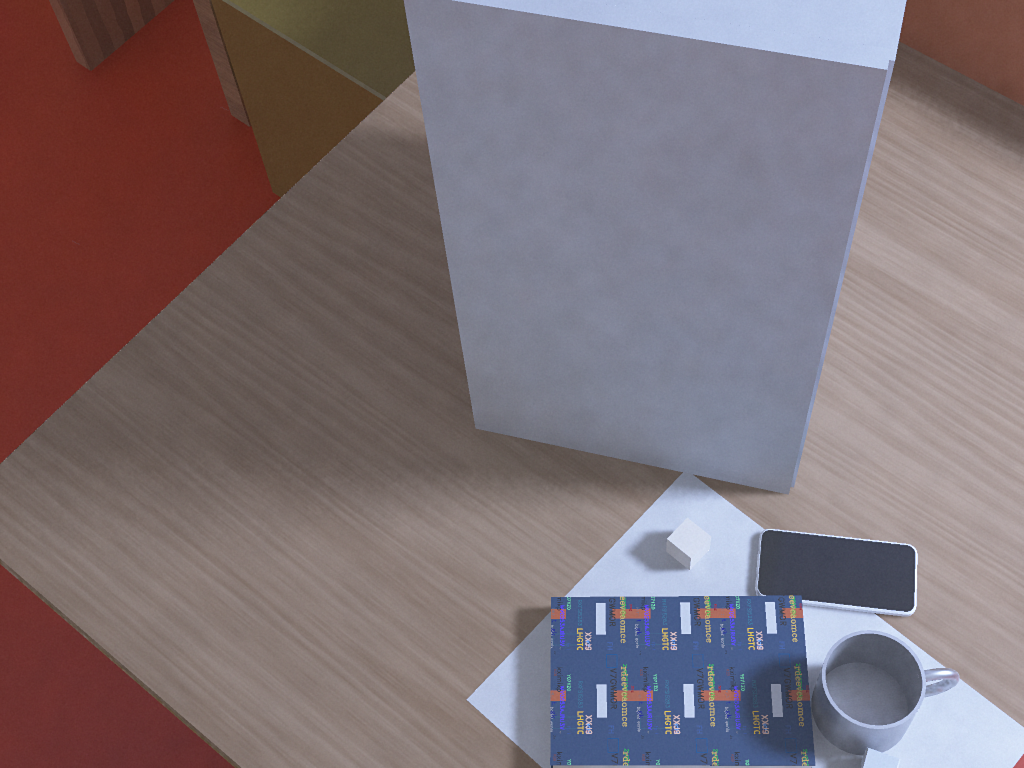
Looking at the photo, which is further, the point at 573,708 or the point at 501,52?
the point at 573,708

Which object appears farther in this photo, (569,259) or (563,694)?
(563,694)

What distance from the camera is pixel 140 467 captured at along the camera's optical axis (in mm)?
1517

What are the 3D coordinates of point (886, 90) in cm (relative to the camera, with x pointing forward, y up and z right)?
(96.4, 18.6, 23.7)

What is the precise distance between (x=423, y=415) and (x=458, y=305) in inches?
9.30

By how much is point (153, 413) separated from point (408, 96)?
473 mm

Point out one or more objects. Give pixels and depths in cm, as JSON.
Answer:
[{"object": "mug", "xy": [872, 691], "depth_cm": 135.7}, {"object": "cube", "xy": [688, 543], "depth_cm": 141.1}]

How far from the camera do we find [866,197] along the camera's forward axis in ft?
5.343

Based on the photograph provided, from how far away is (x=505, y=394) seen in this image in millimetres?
1438

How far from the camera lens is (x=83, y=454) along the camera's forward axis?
1.528 m

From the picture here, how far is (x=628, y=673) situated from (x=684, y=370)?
0.277 metres

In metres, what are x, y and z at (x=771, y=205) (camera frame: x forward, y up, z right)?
(1.082, 0.127, 0.185)

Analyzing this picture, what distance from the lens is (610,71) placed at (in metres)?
1.005

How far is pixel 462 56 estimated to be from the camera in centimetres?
103.1

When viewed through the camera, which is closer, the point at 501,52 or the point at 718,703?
the point at 501,52

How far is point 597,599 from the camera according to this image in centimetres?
139.3

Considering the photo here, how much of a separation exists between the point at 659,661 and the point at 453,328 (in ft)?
1.381

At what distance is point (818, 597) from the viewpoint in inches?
55.10
